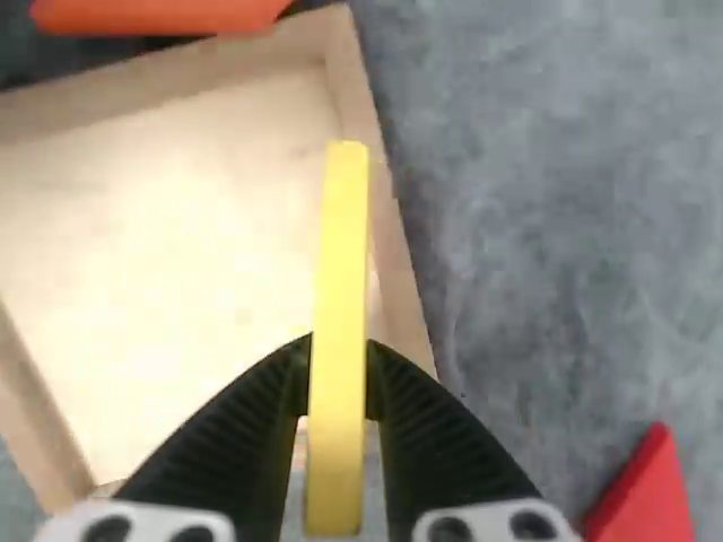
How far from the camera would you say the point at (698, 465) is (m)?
The point at (698, 465) sits about 0.186 meters away.

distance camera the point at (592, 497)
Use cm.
Approximately 18.4 centimeters.

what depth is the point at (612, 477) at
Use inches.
7.2 inches from the camera.

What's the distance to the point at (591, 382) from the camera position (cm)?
That's 16.8 centimeters.

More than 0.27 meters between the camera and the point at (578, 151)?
no

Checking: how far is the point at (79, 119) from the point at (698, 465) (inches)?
It comes to 8.9 inches.

